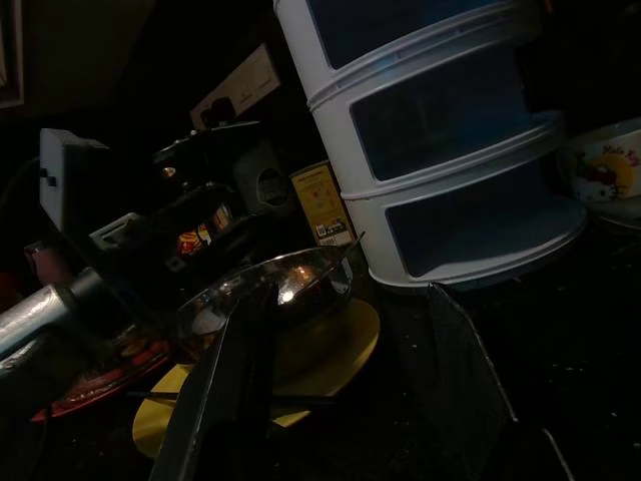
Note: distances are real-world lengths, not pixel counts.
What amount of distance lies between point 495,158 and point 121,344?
12.23 inches

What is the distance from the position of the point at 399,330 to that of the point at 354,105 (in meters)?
0.20

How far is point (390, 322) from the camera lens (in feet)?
1.17

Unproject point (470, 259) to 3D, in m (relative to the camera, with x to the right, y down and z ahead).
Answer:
(0.143, 0.024, 0.385)

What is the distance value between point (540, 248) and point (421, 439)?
0.22 meters

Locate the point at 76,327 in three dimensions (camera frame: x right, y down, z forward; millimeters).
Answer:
(-145, 56, 242)

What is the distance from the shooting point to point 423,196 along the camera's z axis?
0.35 metres

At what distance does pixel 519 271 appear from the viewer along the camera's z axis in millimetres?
352

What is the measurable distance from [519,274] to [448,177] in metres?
0.11

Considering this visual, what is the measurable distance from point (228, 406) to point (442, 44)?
0.33 meters

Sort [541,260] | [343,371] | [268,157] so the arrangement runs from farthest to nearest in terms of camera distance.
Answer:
[268,157] > [541,260] > [343,371]

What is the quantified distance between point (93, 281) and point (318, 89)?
0.834 feet

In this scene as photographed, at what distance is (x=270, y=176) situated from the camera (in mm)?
659

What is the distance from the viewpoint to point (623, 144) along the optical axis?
14.06 inches

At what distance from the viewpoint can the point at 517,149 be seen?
1.086 feet

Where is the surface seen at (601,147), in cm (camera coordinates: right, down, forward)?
(25.6, -7.8, 36.7)

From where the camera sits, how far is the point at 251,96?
840 millimetres

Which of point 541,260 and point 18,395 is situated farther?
point 541,260

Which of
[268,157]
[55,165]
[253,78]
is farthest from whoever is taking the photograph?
[253,78]

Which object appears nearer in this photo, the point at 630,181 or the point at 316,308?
the point at 316,308

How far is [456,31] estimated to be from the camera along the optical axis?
0.32 meters

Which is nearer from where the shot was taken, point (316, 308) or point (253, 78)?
point (316, 308)

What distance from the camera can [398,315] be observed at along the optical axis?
1.197 feet
